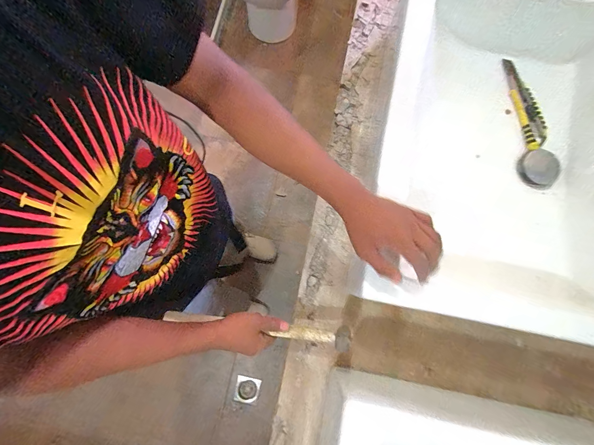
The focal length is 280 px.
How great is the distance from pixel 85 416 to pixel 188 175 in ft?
5.238

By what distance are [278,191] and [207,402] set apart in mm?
1038

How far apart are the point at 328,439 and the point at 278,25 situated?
1.826 m

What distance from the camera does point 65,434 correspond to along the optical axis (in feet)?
4.145

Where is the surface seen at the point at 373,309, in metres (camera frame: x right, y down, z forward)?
(0.138, 0.155, 0.502)

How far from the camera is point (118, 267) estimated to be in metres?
0.290

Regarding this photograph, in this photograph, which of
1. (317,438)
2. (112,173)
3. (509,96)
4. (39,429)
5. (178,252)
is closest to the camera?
(112,173)

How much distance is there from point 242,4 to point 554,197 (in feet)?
5.549

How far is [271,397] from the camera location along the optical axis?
47.74 inches

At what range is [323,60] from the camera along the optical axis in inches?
67.09

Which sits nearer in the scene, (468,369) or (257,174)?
(468,369)

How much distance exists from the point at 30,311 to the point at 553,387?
763mm

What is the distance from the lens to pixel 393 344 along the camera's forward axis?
50.0 cm

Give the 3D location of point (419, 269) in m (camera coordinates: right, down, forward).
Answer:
(0.147, 0.056, 0.335)

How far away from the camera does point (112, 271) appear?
0.935 feet

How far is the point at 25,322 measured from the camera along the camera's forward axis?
21.2 centimetres

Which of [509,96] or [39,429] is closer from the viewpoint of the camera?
[509,96]

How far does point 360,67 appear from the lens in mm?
620

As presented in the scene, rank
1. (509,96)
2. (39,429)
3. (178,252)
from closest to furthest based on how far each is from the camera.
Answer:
1. (178,252)
2. (509,96)
3. (39,429)

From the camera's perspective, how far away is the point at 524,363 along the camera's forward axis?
1.665ft

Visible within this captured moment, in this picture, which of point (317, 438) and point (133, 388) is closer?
point (317, 438)

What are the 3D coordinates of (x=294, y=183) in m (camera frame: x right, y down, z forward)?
(-0.015, -0.197, 1.411)

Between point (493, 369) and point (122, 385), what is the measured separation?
1550 mm
